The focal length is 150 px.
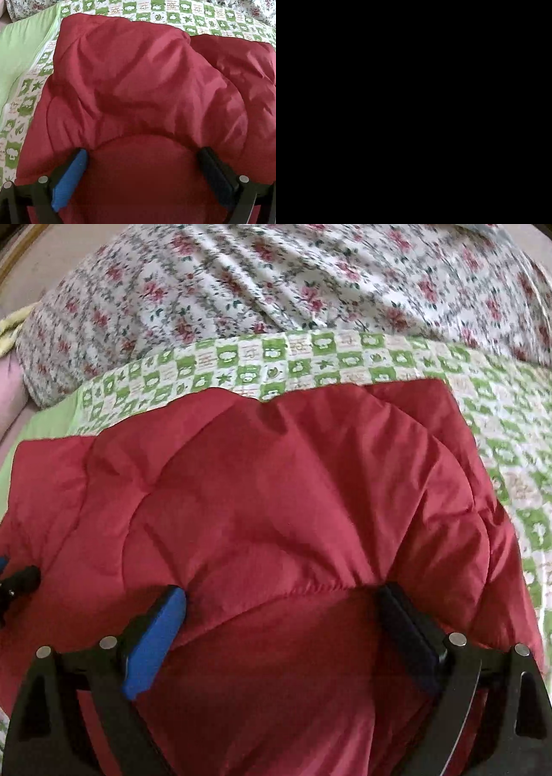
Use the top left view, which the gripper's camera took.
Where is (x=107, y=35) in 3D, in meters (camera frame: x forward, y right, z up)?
(0.113, -0.028, 0.067)

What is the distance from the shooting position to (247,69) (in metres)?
0.119

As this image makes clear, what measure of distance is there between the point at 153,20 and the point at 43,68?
0.290 m

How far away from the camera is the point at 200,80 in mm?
104

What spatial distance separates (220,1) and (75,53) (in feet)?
1.600

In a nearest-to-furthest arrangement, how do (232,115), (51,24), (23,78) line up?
(232,115), (23,78), (51,24)

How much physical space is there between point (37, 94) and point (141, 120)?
0.223m

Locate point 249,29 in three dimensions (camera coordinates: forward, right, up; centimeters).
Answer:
(30.2, 34.9, 25.8)

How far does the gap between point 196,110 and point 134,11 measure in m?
0.364

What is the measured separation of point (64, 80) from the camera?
0.342 ft

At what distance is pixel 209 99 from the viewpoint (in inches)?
3.96

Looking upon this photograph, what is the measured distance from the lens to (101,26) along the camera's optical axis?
118 millimetres

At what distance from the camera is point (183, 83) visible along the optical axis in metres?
0.098

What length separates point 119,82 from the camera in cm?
10.0

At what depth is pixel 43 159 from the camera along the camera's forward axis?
92mm

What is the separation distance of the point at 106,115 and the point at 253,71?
15.7 cm

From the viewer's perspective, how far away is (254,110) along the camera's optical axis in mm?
97

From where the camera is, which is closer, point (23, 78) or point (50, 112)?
point (50, 112)

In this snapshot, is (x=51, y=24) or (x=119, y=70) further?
(x=51, y=24)

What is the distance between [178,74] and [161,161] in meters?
0.062

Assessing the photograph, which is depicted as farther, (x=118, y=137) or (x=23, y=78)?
(x=23, y=78)

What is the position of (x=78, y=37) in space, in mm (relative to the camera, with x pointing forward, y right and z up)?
(112, -54, 67)

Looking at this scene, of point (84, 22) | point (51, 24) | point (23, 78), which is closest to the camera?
point (84, 22)
